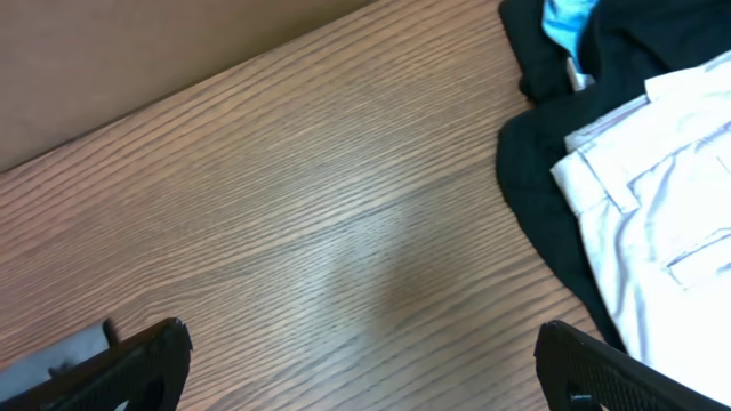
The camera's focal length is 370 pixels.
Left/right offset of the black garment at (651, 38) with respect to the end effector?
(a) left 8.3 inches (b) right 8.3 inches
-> b
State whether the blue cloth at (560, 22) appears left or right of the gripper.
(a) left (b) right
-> b
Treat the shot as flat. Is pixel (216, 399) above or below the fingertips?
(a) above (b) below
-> b
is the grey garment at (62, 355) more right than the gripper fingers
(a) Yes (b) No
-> b
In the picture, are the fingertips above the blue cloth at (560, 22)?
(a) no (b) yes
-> a
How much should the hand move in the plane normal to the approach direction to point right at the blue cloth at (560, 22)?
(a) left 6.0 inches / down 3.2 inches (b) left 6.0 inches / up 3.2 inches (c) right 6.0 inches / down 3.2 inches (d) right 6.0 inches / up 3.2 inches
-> d
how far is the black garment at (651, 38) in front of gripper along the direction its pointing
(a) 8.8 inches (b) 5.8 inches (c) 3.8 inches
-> a
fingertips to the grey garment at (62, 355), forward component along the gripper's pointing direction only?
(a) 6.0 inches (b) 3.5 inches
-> a
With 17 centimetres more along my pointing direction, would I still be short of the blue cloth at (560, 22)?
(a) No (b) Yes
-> b
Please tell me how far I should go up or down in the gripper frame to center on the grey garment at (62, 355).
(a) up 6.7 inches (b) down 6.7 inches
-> b
